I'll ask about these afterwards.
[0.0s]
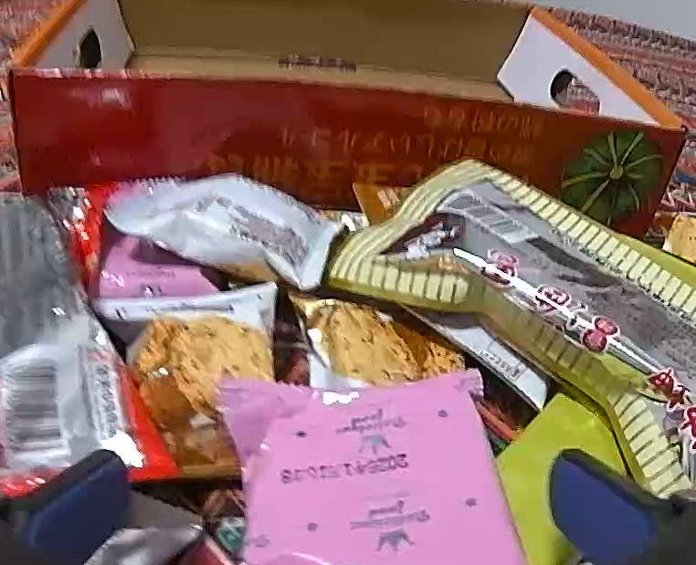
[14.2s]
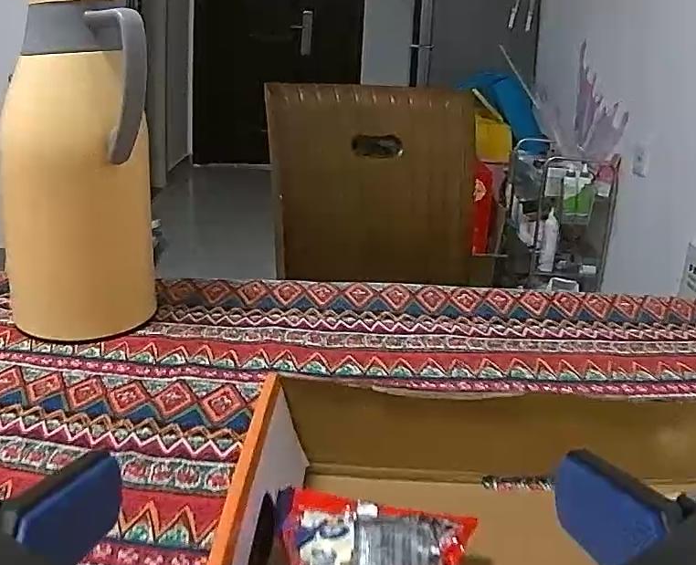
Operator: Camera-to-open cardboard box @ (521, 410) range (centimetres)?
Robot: The depth is 39.6 centimetres.
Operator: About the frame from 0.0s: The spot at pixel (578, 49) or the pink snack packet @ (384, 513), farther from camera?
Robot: the spot at pixel (578, 49)
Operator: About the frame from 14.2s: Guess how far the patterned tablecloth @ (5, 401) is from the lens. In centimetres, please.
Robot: The patterned tablecloth @ (5, 401) sits about 46.5 centimetres away.
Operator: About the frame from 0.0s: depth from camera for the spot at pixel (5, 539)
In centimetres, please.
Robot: About 7.8 centimetres.
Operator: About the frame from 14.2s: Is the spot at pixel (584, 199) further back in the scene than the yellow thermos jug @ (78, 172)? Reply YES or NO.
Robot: YES
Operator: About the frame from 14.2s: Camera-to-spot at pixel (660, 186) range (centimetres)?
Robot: 175.8 centimetres or so.
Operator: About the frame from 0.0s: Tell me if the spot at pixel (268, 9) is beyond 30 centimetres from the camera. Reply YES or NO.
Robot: YES
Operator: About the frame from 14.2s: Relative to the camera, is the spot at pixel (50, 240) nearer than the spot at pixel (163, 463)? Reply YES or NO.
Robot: NO
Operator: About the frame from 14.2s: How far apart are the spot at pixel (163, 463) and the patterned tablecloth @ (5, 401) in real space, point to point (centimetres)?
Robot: 15.0 centimetres
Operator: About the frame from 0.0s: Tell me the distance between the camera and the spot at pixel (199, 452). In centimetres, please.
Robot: Somewhere near 18.7 centimetres.
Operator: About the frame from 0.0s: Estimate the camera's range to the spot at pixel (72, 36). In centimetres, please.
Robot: The depth is 33.7 centimetres.
